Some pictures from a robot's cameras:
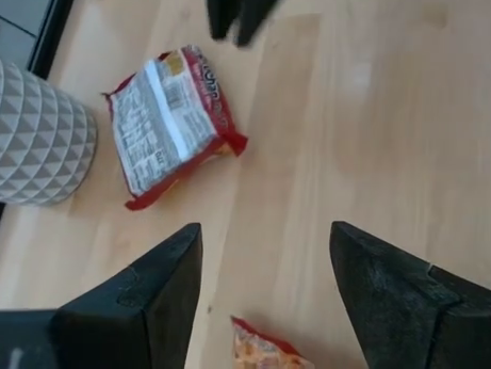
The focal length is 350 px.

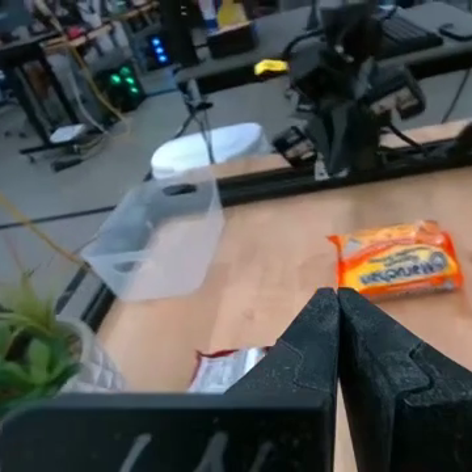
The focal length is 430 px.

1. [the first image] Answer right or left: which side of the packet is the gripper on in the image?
right
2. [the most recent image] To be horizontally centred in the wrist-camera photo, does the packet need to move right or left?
left
